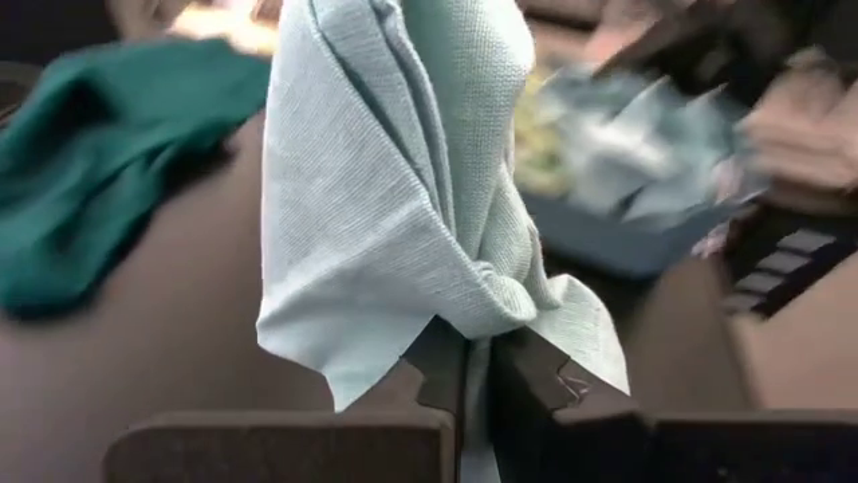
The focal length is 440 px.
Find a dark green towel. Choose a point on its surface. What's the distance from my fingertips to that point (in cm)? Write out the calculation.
Where the fingertips would meet: pixel (473, 322), depth ≈ 11.0 cm
Dark green towel: pixel (132, 109), depth ≈ 44.0 cm
Forward = object depth - fingertip depth = 44.0 - 11.0 = 33.0 cm
Right of the fingertips ≈ -31.8 cm
Down from the fingertips ≈ -16.0 cm
Distance = √(forward² + right² + down²) = √(33.0² + (-31.8)² + (-16.0)²) = 48.5 cm
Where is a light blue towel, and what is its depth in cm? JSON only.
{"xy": [400, 239], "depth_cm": 8.5}
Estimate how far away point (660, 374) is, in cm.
36.0
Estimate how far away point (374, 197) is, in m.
0.09
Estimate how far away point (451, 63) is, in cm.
8.4
